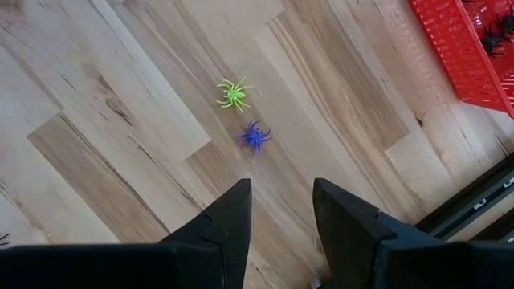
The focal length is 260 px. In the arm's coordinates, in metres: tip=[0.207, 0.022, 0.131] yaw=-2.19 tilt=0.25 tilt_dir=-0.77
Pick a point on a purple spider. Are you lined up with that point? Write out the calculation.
Purple spider: at (254, 136)
Spot straight below the gripper: (266, 147)
Gap right in the picture ~ -0.011 m
Gap up in the picture ~ 0.012 m
Picture right, in the arm's axes = (cos(yaw), sin(yaw)) = (cos(-2.19), sin(-2.19)) = (-0.580, -0.814)
Picture up, in the arm's axes = (-sin(yaw), cos(yaw)) = (0.814, -0.580)
Move = gap right * picture right + gap up * picture up = -0.011 * (-0.580, -0.814) + 0.012 * (0.814, -0.580) = (0.016, 0.002) m
Goal = tip + move = (0.207, 0.022) + (0.016, 0.002) = (0.223, 0.024) m
Length of the move = sqrt(0.016**2 + 0.002**2) = 0.016 m
Lined up (within 0.02 m)? 0.016 < 0.02, so yes
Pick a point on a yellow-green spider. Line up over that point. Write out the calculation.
Yellow-green spider: at (234, 95)
Spot straight below the gripper: (266, 147)
Gap right in the picture ~ -0.030 m
Gap up in the picture ~ 0.051 m
Picture right, in the arm's axes = (cos(yaw), sin(yaw)) = (cos(-2.19), sin(-2.19)) = (-0.580, -0.814)
Picture up, in the arm's axes = (-sin(yaw), cos(yaw)) = (0.814, -0.580)
Move = gap right * picture right + gap up * picture up = -0.030 * (-0.580, -0.814) + 0.051 * (0.814, -0.580) = (0.059, -0.005) m
Goal = tip + move = (0.207, 0.022) + (0.059, -0.005) = (0.266, 0.017) m
Length of the move = sqrt(0.059**2 + (-0.005)**2) = 0.059 m
Lined up before the move (within 0.02 m)? 0.059 >= 0.02, so no
